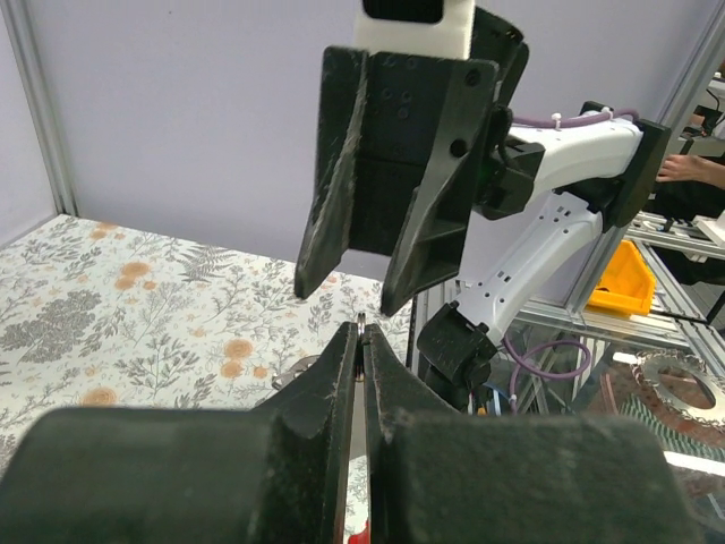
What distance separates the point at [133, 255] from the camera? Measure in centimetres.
The depth is 77.8 centimetres.
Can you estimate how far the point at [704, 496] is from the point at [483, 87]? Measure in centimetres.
Around 62.8 centimetres.
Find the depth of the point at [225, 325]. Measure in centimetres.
About 66.9 centimetres.
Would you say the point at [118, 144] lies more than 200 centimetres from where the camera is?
No.
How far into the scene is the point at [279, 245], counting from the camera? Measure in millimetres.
879 millimetres or so.
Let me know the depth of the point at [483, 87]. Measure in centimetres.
About 19.3 centimetres from the camera.
